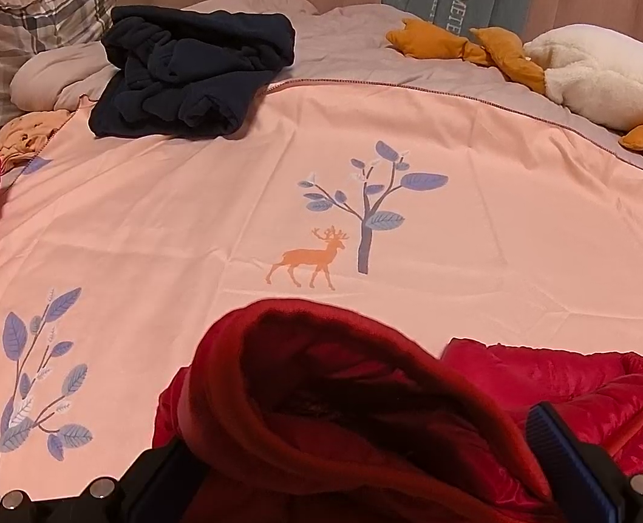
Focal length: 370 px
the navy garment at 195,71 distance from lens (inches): 16.9
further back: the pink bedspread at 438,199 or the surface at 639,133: surface at 639,133
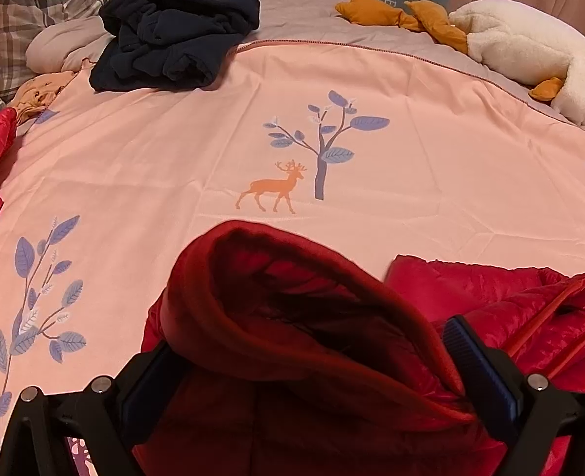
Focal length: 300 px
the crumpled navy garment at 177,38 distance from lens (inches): 14.4
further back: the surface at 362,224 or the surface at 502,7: surface at 502,7
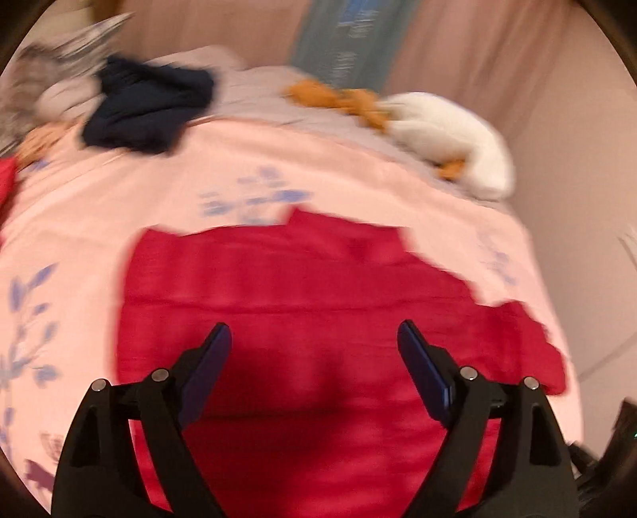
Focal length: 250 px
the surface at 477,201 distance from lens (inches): 24.1
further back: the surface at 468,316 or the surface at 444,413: surface at 468,316
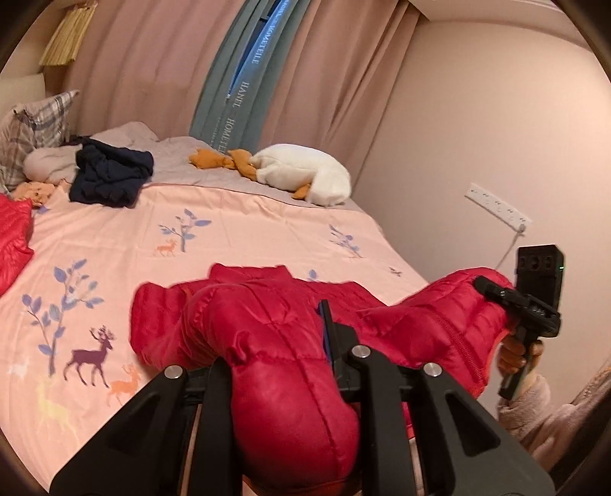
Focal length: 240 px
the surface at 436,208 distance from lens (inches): 48.0
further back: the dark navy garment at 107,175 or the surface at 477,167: surface at 477,167
